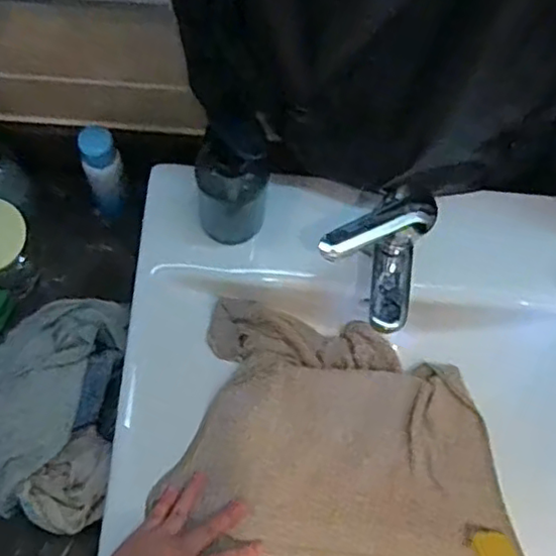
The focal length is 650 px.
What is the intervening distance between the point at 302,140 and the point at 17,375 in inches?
14.53

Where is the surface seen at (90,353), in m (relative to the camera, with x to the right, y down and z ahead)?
(-0.199, 0.080, 0.665)

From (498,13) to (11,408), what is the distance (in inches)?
21.27

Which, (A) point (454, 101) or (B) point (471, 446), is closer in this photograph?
(A) point (454, 101)

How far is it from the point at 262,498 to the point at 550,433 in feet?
0.958

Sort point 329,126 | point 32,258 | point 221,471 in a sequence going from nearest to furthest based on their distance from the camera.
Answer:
point 329,126
point 221,471
point 32,258

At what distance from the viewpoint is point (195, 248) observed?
0.639m

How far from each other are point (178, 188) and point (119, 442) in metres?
0.254

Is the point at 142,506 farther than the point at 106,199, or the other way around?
the point at 106,199

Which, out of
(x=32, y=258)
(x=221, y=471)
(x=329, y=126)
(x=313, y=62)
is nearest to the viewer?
(x=313, y=62)

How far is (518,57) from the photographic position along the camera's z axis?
484 millimetres

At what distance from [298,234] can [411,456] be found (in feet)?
0.828

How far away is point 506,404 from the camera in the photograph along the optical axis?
678 millimetres

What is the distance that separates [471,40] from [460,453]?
0.387m

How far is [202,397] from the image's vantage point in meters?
0.632

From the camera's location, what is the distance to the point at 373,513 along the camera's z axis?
2.020 feet

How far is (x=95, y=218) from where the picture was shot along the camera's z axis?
30.69 inches

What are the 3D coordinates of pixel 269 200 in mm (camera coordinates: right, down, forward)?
(-9, -75, 644)

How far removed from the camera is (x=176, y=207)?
0.637 m

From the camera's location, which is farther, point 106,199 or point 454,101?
point 106,199

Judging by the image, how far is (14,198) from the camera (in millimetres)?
725

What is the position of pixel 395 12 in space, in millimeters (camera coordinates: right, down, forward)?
(76, -174, 450)

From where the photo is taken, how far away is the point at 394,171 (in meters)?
0.592
